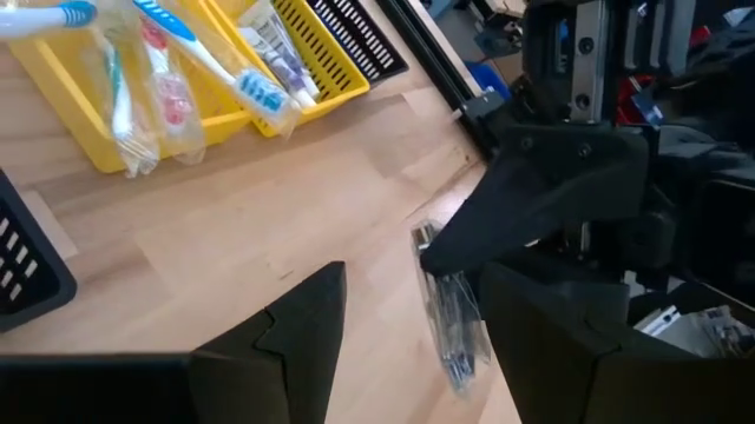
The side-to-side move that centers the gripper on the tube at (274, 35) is 11.2 cm to the left.
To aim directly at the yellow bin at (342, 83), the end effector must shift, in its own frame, up.
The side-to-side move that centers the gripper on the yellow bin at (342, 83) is 4.8 cm to the left.
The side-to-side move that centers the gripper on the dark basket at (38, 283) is 14.5 cm to the left.
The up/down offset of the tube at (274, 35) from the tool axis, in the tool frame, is 9.3 cm up.
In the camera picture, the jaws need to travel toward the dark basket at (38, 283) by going down.
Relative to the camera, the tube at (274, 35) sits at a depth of 35.9 cm.
